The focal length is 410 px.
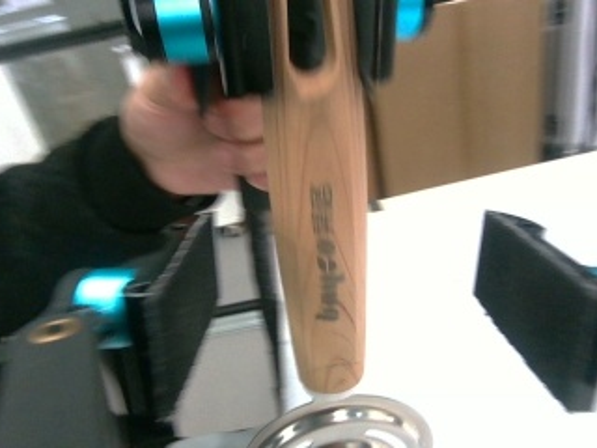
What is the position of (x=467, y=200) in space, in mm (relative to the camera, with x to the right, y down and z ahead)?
(224, -31, 533)

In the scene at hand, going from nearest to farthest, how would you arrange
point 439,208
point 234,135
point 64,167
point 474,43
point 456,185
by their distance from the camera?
point 234,135, point 64,167, point 439,208, point 456,185, point 474,43

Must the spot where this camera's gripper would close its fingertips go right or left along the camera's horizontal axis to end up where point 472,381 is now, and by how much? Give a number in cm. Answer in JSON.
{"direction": "right", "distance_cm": 10.9}

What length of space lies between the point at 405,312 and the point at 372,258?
0.344 feet

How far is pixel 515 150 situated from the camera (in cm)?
187.2

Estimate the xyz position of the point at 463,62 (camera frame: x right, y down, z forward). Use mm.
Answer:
(701, -685, 1701)

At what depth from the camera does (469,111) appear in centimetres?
178.3

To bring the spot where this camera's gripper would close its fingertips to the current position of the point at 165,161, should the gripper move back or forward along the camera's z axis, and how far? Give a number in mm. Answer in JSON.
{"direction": "forward", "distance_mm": 115}

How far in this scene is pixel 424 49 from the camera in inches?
65.78

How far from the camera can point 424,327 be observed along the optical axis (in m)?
0.333

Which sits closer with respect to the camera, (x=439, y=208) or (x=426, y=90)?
(x=439, y=208)

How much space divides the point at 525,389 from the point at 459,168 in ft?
5.825

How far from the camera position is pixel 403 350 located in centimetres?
31.6

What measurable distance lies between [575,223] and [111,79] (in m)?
2.018

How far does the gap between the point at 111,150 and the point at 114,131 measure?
0.043ft

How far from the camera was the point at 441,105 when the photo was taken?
5.793ft

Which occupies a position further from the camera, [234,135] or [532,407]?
[532,407]

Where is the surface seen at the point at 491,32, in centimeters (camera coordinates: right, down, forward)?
(80.3, -79.5, 166.1)

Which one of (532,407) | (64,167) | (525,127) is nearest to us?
(532,407)

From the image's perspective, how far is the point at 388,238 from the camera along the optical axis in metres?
0.486

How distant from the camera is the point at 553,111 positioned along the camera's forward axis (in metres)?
1.847

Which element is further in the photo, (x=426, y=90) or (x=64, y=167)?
(x=426, y=90)

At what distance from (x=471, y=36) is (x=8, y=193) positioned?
5.953 ft

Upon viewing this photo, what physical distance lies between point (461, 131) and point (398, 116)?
0.308 meters

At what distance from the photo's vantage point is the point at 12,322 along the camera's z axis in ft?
1.032

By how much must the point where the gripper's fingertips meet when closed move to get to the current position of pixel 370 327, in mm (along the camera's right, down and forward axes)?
(51, 81, 237)

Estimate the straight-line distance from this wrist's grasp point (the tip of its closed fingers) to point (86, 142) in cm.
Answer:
21.1
